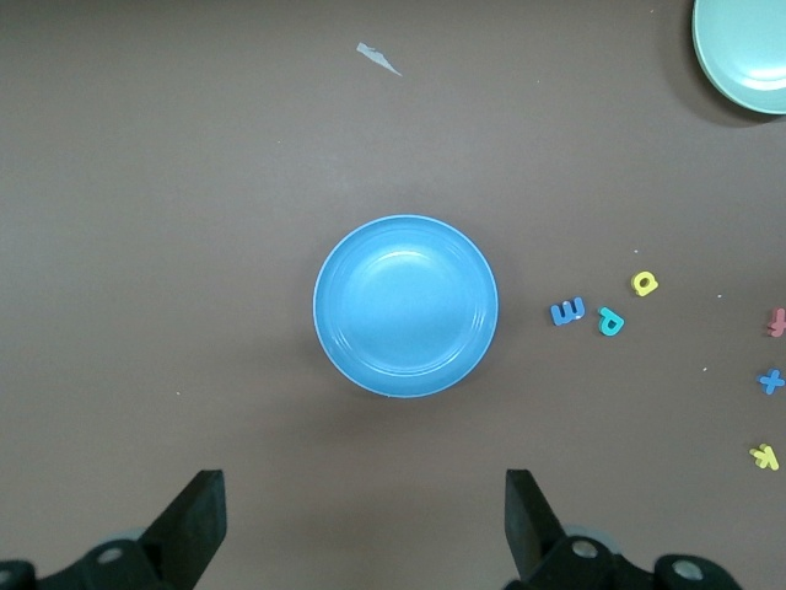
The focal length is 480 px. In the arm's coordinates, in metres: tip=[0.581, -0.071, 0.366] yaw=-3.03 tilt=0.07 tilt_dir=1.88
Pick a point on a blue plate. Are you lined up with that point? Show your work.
Blue plate: at (405, 294)
Going straight down, the gripper lands at: (383, 305)
Gap right in the image ≈ 0.026 m
Gap up in the image ≈ 0.012 m
Image right, in the arm's axes = (cos(yaw), sin(yaw)) = (cos(-3.03), sin(-3.03)) = (-0.994, -0.111)
Image up, in the arm's axes = (-sin(yaw), cos(yaw)) = (0.111, -0.994)
Move = gap right × image right + gap up × image up = 0.026 × (-0.994, -0.111) + 0.012 × (0.111, -0.994) = (-0.025, -0.015) m
New position = tip + move = (0.581, -0.071) + (-0.025, -0.015) = (0.556, -0.086) m
Length of the move = √((-0.025)² + (-0.015)²) = 0.029 m
Lined up (within 0.02 m)? 0.029 ≥ 0.02, so no
